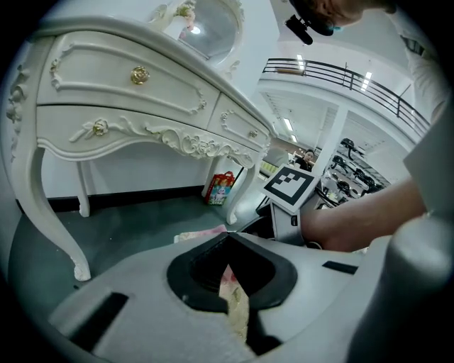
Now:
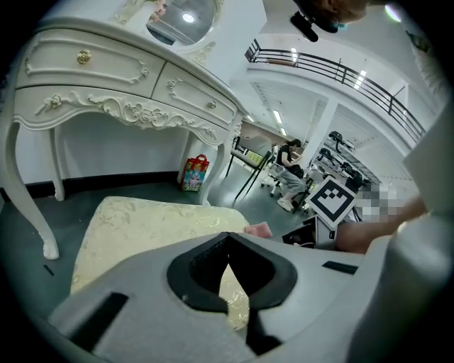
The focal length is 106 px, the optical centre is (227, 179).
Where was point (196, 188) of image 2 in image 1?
[221, 201]
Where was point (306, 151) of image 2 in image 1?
[320, 159]
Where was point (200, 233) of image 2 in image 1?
hidden
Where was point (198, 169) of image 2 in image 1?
[224, 185]
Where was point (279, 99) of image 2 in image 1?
[289, 107]
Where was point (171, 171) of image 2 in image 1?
[197, 185]
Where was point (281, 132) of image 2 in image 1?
[292, 139]
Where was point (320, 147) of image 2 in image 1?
[333, 154]
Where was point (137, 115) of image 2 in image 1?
[195, 146]
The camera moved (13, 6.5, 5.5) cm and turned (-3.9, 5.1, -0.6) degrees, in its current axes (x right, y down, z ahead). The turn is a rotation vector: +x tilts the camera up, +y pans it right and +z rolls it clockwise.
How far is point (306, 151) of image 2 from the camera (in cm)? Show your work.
Match in image 1: (320, 159)
Lens distortion: too large to triangulate
Depth by eye ≈ 191.7 cm
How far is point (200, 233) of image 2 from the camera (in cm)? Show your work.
Match in image 1: hidden, so can't triangulate
Depth by eye ≈ 17.5 cm
